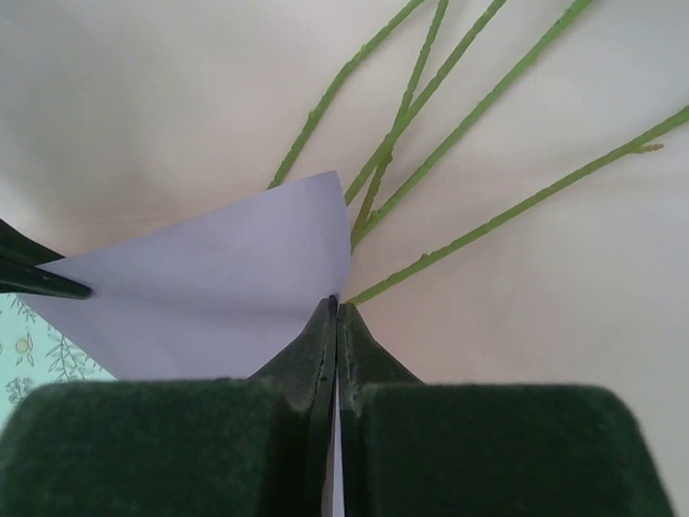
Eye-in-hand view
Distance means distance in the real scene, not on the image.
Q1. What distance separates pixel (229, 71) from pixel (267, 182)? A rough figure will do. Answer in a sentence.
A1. In the real scene, pixel (229, 71) and pixel (267, 182) are separated by 7 cm, point to point.

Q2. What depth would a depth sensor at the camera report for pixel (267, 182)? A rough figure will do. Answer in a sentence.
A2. Relative to the camera, pixel (267, 182) sits at a depth of 25 cm.

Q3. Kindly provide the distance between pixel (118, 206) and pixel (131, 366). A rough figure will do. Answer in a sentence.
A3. The segment joining pixel (118, 206) and pixel (131, 366) has a length of 9 cm.

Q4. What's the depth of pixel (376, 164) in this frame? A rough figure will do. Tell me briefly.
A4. The distance from the camera to pixel (376, 164) is 24 cm.

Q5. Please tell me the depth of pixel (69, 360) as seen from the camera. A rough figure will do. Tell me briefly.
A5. The distance between the lens and pixel (69, 360) is 25 cm.

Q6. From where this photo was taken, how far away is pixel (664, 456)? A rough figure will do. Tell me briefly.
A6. Pixel (664, 456) appears at a camera distance of 22 cm.

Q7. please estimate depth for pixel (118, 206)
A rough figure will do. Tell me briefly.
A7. The distance from the camera to pixel (118, 206) is 25 cm.

